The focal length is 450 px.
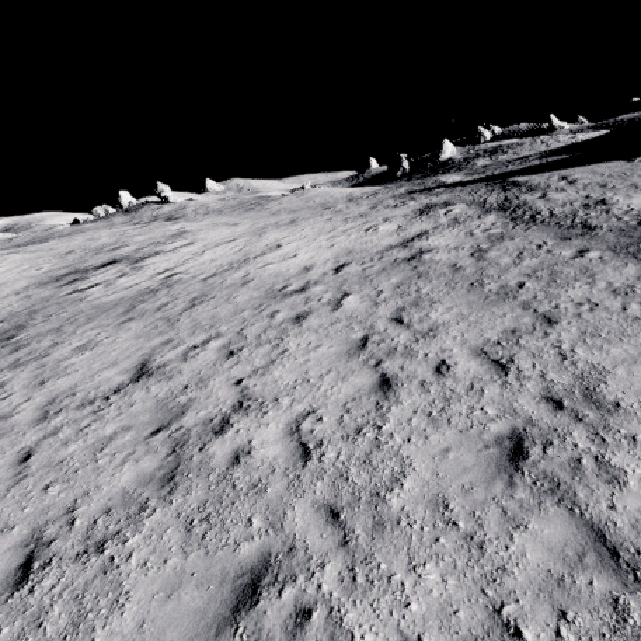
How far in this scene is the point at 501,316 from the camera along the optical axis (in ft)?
34.3

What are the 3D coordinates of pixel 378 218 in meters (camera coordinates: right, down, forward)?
(2.73, -4.97, 22.35)

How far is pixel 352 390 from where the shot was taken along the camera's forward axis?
8491 mm

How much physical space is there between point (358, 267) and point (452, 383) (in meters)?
7.55

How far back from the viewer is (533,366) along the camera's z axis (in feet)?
27.8

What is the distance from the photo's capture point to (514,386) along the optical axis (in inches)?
315

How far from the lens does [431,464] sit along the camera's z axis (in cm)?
651

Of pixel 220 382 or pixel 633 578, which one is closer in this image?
pixel 633 578

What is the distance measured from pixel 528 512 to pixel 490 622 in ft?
5.10

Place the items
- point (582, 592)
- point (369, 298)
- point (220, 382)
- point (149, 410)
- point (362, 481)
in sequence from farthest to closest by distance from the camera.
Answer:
point (369, 298) > point (220, 382) > point (149, 410) > point (362, 481) > point (582, 592)

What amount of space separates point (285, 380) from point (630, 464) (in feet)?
18.6

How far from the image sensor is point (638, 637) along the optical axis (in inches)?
167

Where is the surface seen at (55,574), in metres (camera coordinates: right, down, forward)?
(-3.43, 3.28, 5.46)

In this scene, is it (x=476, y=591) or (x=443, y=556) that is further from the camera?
(x=443, y=556)

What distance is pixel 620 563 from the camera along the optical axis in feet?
16.1

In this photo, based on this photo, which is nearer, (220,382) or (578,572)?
(578,572)

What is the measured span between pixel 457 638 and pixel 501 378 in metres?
4.82

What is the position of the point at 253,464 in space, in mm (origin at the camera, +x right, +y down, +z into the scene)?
(-1075, 2280, 6930)

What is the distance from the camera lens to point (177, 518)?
20.0 feet

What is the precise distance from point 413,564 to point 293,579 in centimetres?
138

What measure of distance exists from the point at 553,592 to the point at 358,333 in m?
6.64

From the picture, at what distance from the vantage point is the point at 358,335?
10519mm

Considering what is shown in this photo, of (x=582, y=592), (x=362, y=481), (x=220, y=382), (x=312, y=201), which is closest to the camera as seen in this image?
(x=582, y=592)
